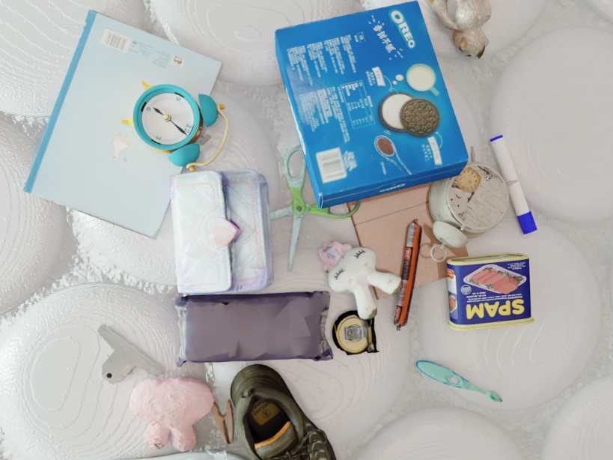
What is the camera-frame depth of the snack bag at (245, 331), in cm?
90.7
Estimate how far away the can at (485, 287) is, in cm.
93.8
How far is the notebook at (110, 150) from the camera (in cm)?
90.0
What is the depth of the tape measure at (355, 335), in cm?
93.5
